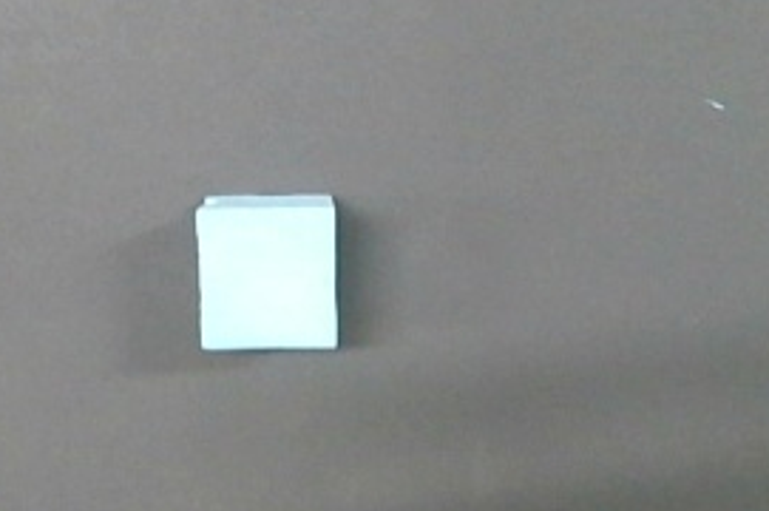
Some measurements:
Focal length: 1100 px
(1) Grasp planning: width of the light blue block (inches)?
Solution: 2.3 inches
